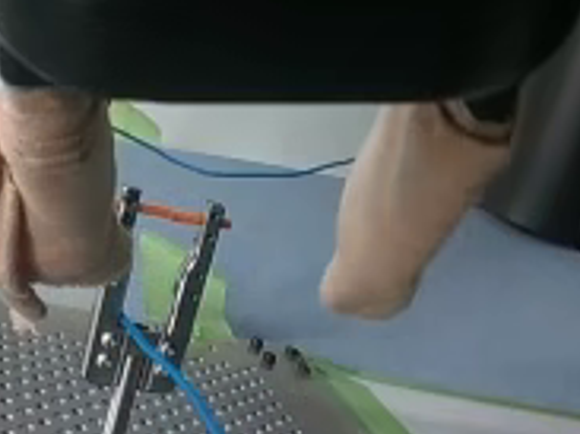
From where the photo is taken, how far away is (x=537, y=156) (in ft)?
4.16

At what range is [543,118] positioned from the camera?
1.27 metres

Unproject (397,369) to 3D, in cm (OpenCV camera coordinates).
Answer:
(9.0, 12.8, 83.2)

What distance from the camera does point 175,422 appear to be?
22.00 inches

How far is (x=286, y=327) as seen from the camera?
0.84 metres

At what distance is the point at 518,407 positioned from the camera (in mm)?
823

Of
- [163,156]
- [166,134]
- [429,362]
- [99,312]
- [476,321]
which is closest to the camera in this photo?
[99,312]

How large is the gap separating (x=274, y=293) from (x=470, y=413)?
0.744 feet

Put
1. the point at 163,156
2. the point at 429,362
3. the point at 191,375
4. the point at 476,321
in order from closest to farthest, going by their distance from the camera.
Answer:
1. the point at 191,375
2. the point at 429,362
3. the point at 476,321
4. the point at 163,156

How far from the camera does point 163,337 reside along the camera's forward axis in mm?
309

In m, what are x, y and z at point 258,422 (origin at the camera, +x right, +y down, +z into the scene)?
(-0.020, 0.126, 0.594)

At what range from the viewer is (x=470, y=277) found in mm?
1080

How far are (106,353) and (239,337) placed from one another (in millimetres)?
500

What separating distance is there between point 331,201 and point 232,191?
0.14 m

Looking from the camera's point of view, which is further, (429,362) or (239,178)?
(239,178)

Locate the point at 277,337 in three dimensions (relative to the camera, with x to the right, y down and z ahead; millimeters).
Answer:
(-11, 102, 822)

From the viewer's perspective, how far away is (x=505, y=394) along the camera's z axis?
853 mm

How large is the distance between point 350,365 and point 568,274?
46.2cm

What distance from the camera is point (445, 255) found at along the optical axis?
112.1 centimetres

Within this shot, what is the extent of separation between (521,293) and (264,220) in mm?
287

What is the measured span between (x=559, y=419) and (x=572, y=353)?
172mm

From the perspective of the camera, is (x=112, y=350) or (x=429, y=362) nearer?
(x=112, y=350)

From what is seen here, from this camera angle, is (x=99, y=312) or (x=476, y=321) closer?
(x=99, y=312)
